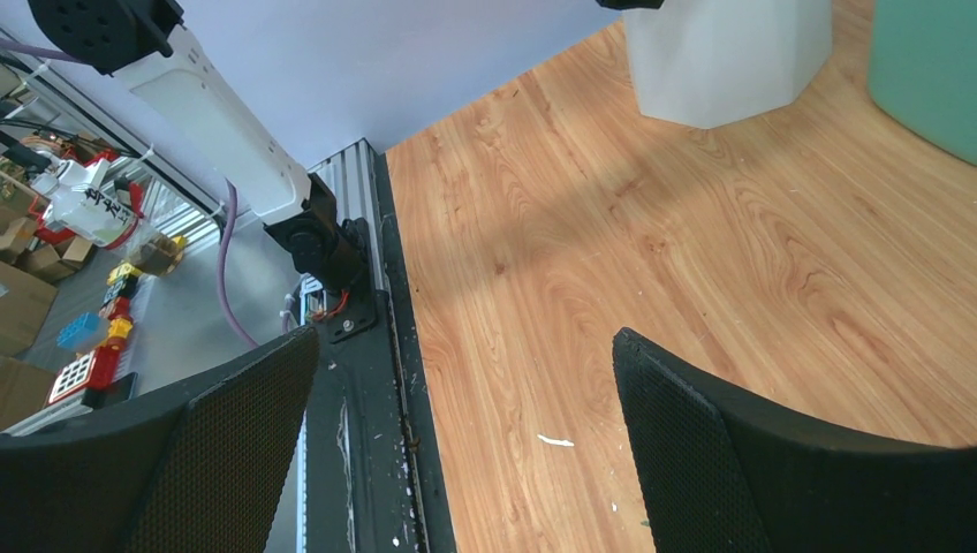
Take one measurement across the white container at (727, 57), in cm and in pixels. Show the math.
True size ≈ 20.0 cm
Edges: (630, 64), (822, 64)
Size in the image = 822 - 630 = 192 px
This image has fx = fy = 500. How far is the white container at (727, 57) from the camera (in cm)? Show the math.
Distance from the camera = focal length · true size / size in the image = 500 · 20.0 / 192 = 52.1 cm
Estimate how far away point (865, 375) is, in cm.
36.1
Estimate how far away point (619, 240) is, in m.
0.520
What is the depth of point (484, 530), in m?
0.413
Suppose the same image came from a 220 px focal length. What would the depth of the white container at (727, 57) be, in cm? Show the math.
Distance from the camera = focal length · true size / size in the image = 220 · 20.0 / 192 = 22.9 cm
